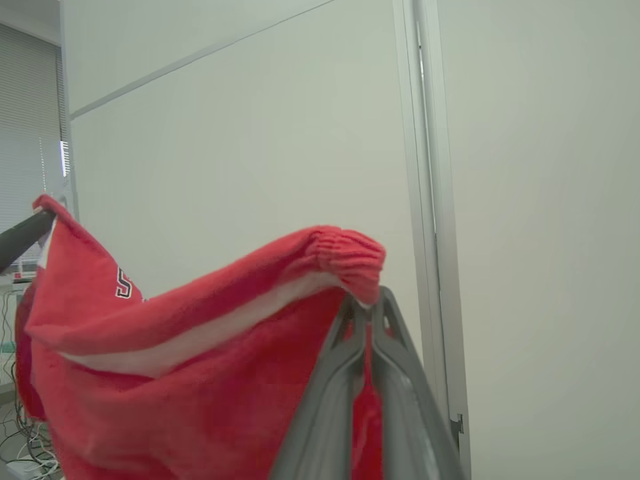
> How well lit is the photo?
Bright and evenly lit
> the depth at the surface at column 589, row 294 (m)? Just the number.
0.419
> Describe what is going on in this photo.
A gray gripper is pinching one part of a red cloth item with a white stripe, while a dark tool holds it up at another point on the left. Behind it is a plain pale wall or panel with metal trim. Blinds and a tangle of cables can be seen at the left edge.
> What's the camera depth reading for the metal strip near column 426, row 134 (m)? Just the number.
0.554
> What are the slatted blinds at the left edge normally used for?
They are used to cover a window and control how much light comes in.
> Depth to the surface at column 239, row 237, please. Measure in m. Just the number.
0.784
